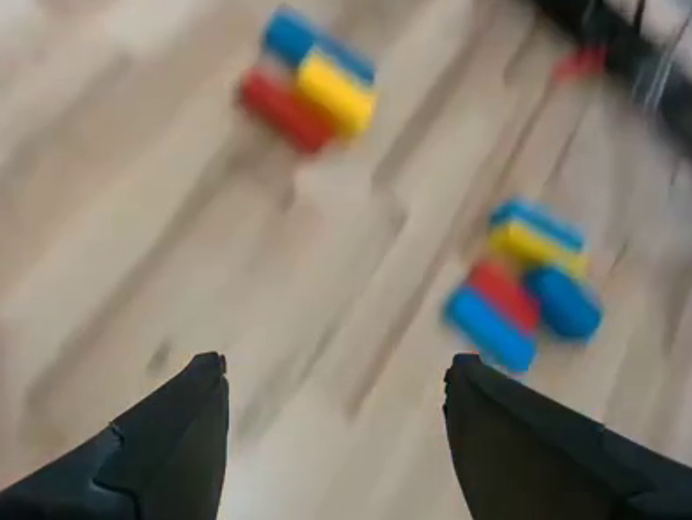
Pixel <48, 390> is at a depth of 0.31 m.
Pixel <409, 270> sits 0.44 m from the camera.
Comparing pixel <381, 490> and pixel <493, 325>, the more distant object is pixel <493, 325>.
A string stretched from pixel <48, 390> to pixel <493, 325> would measure 0.31 m.
Pixel <354, 196> has a depth from the camera of 0.43 m.
Looking through the camera, pixel <236, 319> is about 0.37 m away.
The depth of pixel <252, 147> is 0.41 m.
